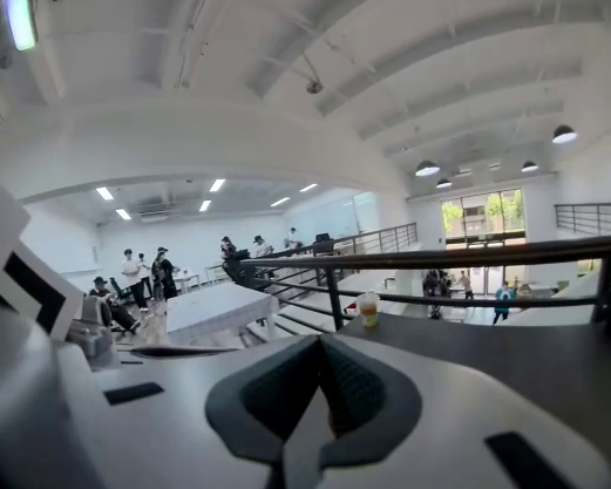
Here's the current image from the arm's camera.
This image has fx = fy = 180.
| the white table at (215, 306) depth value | 1.33 meters |
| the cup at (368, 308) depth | 0.65 meters |
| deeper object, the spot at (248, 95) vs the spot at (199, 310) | The spot at (248, 95) |
